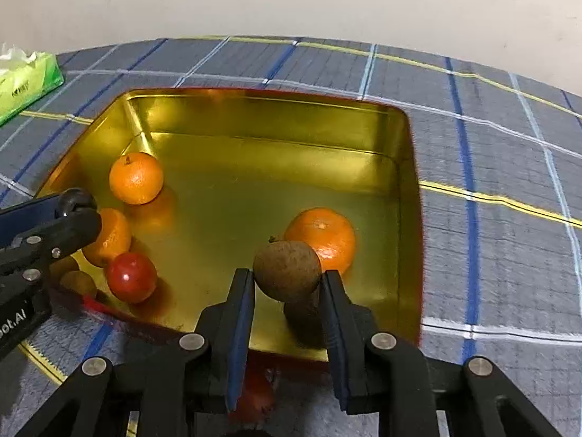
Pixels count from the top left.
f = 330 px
Operator: What's the actual width across the brown round fruit at pixel (286, 268)?
Robot: The brown round fruit at pixel (286, 268): about 2.5 cm.
Operator: Give the 3D distance separating the brown round fruit at pixel (286, 268) and the cloth at pixel (562, 265).
Robot: Just about 22.1 cm.
